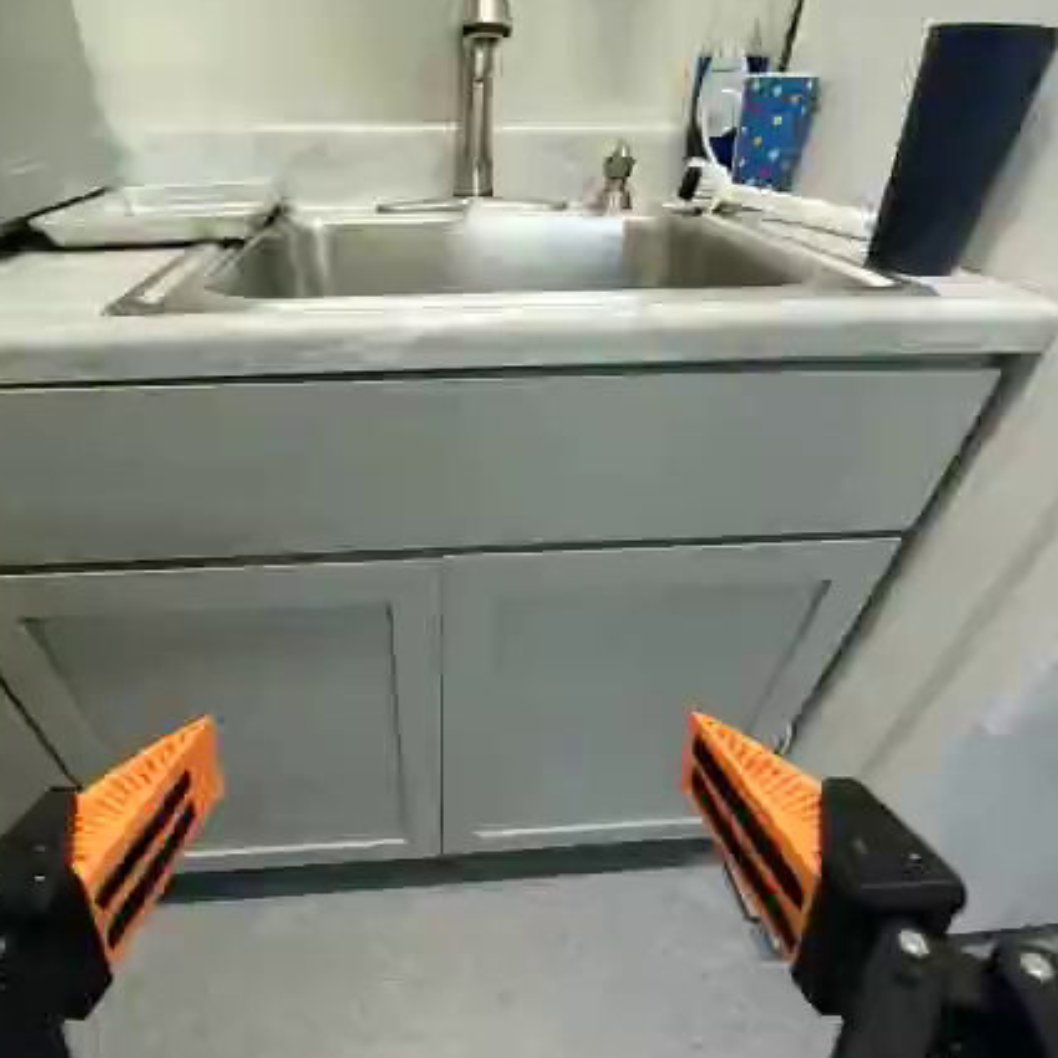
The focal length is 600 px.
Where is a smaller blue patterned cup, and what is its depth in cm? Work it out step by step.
Pixel: (780, 100)
Endpoints: (741, 124), (807, 134)
Apparent span = sqrt((807 - 741)^2 + (134 - 124)^2) = 67 px
True span: about 8.2 cm
Distance from the camera = focal length * true span / apparent span = 600 * 8.2 / 67 = 73.4 cm
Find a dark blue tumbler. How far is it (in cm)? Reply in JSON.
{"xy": [979, 78], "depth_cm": 40.9}
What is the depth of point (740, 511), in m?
0.544
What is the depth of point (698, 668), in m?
0.696
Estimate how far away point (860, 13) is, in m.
0.628
